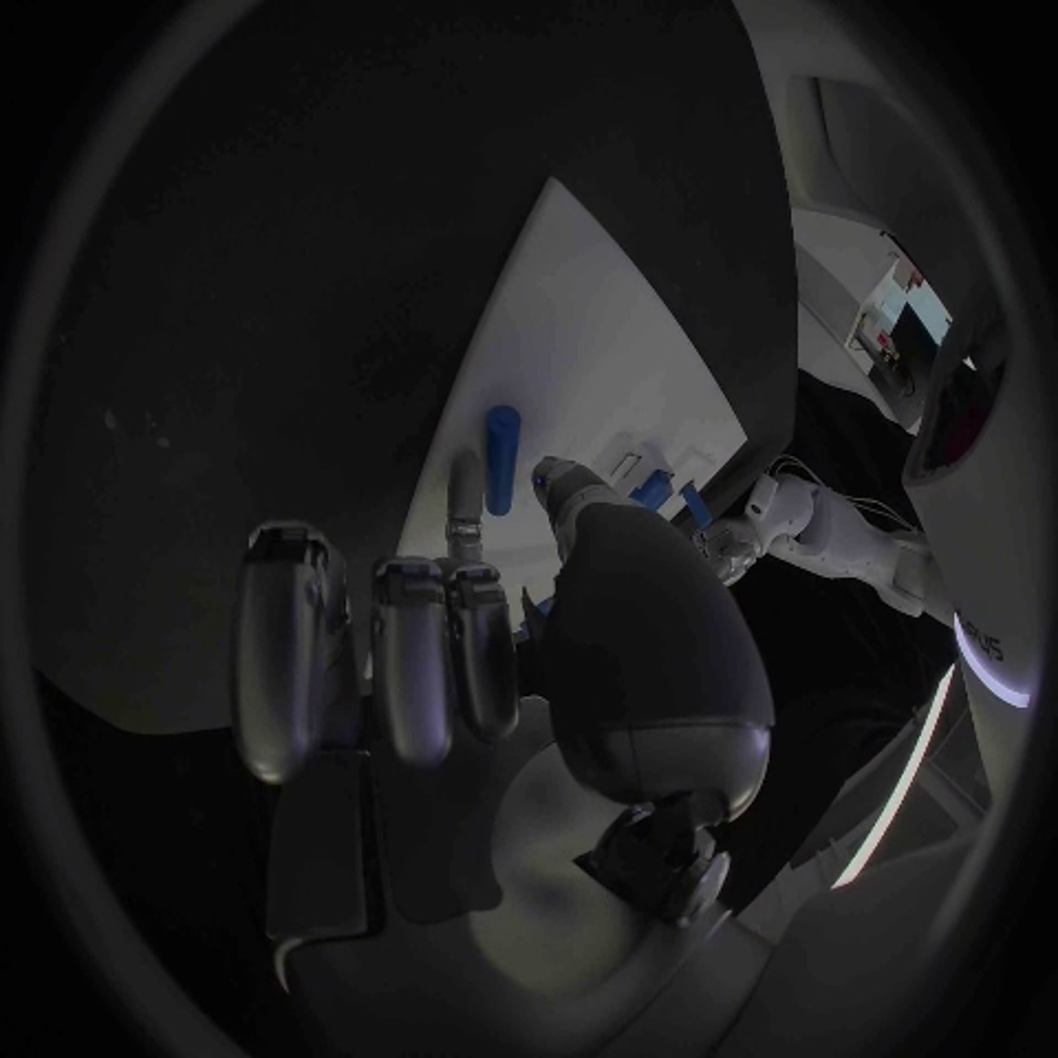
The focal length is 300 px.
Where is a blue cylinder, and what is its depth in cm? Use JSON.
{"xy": [505, 424], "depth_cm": 11.8}
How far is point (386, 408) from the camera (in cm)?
10.4
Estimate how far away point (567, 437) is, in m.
0.159
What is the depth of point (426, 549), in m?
0.175
